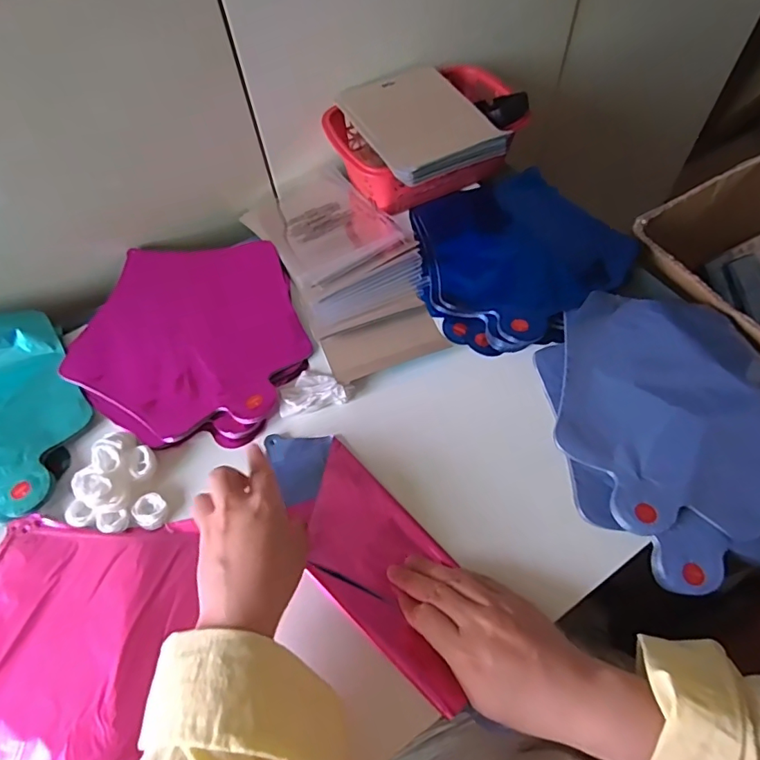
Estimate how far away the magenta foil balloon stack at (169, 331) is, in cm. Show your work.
Opposite edges: (65, 353), (312, 353)
Real span ≈ 24.7 cm
Apparent span = 312 − 65 = 247 px
Focal length ≈ 500 px
Distance from the camera = focal length × real span ÷ apparent span = 500 × 24.7 ÷ 247 = 50.0 cm
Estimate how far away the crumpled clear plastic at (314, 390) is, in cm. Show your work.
Opposite edges: (279, 410), (350, 392)
Real span ≈ 6.7 cm
Apparent span = √((350 − 279)² + (410 − 392)²) = 73 px
Distance from the camera = focal length × real span ÷ apparent span = 500 × 6.7 ÷ 73 = 45.9 cm
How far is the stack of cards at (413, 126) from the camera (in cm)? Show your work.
Opposite edges: (336, 103), (511, 132)
Real span ≈ 19.0 cm
Apparent span = √((511 − 336)² + (132 − 103)²) = 177 px
Distance from the camera = focal length × real span ÷ apparent span = 500 × 19.0 ÷ 177 = 53.7 cm
